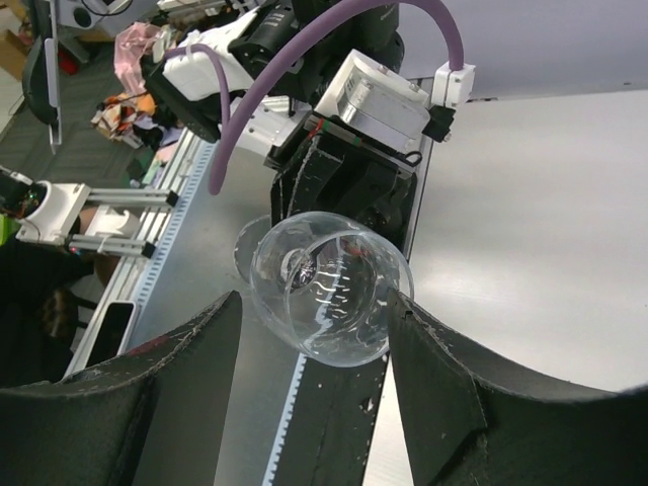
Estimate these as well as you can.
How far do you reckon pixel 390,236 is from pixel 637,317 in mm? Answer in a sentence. distance from pixel 390,236 to pixel 637,317 is roughly 310 millimetres
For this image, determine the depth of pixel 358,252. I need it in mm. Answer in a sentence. From the viewpoint of this photo, pixel 358,252 is 190 millimetres away.
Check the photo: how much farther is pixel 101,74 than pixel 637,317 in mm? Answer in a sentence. The difference in camera distance, pixel 101,74 minus pixel 637,317, is 2632 millimetres.
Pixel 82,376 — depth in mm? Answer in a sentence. From the viewpoint of this photo, pixel 82,376 is 74 millimetres away.
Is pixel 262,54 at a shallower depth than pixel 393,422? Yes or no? yes
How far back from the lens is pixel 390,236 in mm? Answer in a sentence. In camera coordinates, pixel 390,236 has a depth of 589 millimetres.
